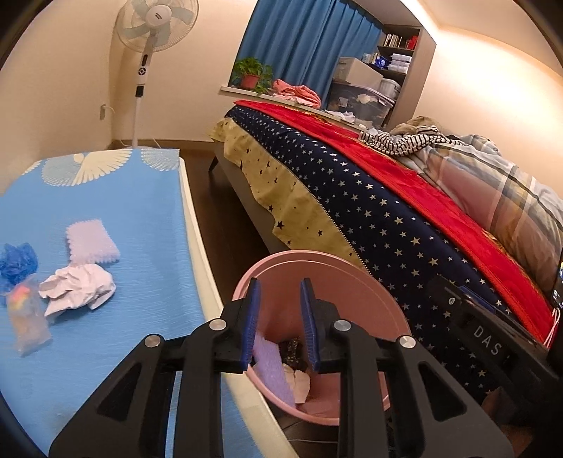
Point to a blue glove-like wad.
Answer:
(17,262)

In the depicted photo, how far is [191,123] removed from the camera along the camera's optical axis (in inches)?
50.49

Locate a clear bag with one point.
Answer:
(26, 317)

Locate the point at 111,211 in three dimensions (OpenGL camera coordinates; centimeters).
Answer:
(-25.9, 2.8, -25.5)

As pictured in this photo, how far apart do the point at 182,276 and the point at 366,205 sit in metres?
0.28

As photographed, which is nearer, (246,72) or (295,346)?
(295,346)

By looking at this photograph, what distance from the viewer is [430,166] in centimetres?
58.0

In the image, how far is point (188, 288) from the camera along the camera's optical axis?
0.648 ft

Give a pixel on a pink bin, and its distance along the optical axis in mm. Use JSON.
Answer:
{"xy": [345, 282], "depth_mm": 338}

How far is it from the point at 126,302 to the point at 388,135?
944mm

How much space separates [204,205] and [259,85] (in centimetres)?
119.2

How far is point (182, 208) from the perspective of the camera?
0.29 meters

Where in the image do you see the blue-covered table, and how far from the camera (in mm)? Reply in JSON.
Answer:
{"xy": [123, 211], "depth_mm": 264}

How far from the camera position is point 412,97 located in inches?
75.01

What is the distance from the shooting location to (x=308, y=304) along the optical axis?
0.308ft

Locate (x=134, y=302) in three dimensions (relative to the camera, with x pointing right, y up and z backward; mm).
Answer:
(-146, -71, -170)

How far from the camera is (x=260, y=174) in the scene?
0.63 meters

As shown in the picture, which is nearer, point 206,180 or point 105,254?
point 105,254

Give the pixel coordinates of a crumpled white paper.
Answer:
[79,285]

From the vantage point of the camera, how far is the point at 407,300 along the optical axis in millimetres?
271

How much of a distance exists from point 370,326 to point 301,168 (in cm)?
34.6

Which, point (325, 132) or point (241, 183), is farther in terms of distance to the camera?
point (241, 183)

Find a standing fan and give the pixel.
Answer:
(154, 31)
